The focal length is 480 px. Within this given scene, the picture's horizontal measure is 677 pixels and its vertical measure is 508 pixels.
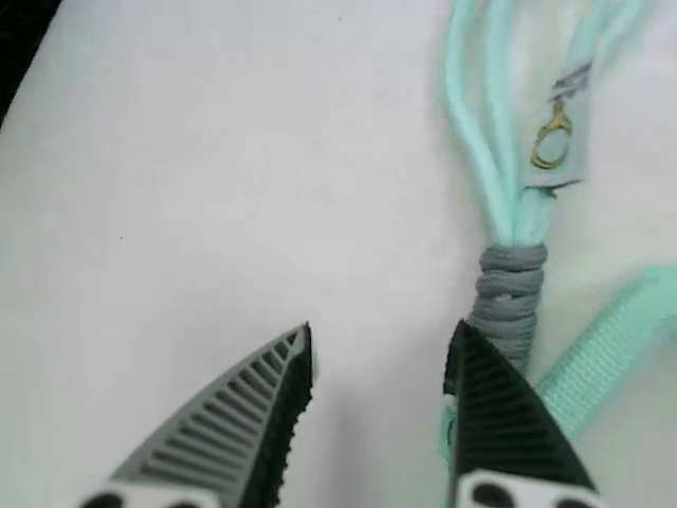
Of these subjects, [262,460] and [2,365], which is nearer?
[262,460]

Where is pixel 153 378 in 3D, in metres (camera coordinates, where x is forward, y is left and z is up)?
(0.216, 0.084, -0.055)

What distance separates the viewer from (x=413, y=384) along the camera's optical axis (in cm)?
16.6

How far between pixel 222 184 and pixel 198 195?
1.3 cm

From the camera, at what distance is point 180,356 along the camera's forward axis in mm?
210

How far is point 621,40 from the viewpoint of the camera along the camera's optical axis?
0.137 meters

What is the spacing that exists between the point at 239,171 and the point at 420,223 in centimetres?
7.7

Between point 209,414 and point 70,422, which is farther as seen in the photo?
point 70,422

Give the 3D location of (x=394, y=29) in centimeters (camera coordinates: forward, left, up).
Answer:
(17.0, -1.9, 8.1)

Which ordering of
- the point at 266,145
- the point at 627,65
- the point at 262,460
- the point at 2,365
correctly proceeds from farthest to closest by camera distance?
the point at 2,365 > the point at 266,145 > the point at 627,65 > the point at 262,460

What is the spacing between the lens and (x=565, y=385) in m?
0.132

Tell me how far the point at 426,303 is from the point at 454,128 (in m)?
0.060

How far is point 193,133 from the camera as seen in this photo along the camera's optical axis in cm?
20.2

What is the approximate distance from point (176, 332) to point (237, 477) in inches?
5.51

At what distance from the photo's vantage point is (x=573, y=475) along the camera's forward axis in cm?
8.1

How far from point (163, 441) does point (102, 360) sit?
164 millimetres

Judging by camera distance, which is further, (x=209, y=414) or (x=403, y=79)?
(x=403, y=79)

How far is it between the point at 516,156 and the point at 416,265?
4.8cm

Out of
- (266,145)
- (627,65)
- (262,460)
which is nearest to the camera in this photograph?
(262,460)

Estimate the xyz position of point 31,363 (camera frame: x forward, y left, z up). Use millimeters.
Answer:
(252, 162, -56)

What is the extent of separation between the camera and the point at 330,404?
0.180 meters

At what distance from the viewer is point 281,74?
0.185 meters

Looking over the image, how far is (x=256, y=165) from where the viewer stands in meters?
0.190
